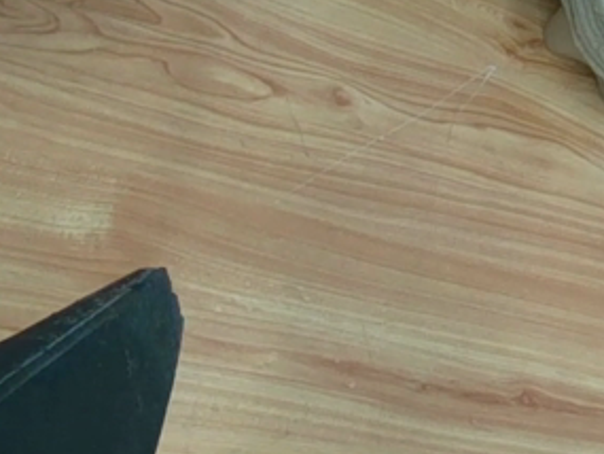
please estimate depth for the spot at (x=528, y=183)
Around 42.5 centimetres
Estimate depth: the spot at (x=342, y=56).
Around 39.4 centimetres
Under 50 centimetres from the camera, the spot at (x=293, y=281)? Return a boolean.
True
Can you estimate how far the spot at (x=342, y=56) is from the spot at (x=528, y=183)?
Around 10.9 centimetres
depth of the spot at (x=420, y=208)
Around 40.0 centimetres
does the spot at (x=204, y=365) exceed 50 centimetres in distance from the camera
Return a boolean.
False
